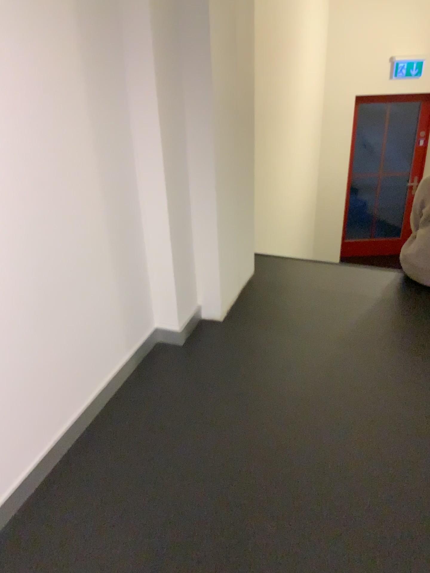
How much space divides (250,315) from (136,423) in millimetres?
905

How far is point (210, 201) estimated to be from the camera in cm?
219

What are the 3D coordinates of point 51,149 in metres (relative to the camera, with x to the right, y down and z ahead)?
(-0.50, -0.40, 1.46)

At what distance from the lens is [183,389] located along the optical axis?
202 centimetres

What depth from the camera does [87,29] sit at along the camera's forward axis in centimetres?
154

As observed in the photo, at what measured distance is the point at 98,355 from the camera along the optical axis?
1.89 meters

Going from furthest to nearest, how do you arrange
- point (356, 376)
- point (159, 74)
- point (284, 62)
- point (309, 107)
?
1. point (309, 107)
2. point (284, 62)
3. point (356, 376)
4. point (159, 74)

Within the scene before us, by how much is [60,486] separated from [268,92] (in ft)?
10.6

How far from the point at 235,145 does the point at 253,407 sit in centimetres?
125

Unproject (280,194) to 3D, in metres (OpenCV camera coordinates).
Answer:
(0.61, -0.79, 4.45)

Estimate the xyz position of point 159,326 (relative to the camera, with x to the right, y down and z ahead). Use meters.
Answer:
(-0.26, 0.22, 2.27)

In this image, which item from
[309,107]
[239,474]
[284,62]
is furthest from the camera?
[309,107]

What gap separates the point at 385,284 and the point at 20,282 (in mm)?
2075

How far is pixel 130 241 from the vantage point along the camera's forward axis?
6.49 feet

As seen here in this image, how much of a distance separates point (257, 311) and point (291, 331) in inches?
9.6

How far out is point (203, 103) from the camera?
2020 mm

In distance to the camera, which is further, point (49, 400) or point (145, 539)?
point (49, 400)

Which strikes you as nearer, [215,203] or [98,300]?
[98,300]

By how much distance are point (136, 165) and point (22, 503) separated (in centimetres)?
124

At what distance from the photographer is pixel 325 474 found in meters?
1.62

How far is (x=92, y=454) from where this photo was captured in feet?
5.66

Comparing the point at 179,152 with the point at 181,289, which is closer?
the point at 179,152

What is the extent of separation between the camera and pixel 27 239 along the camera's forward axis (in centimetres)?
142
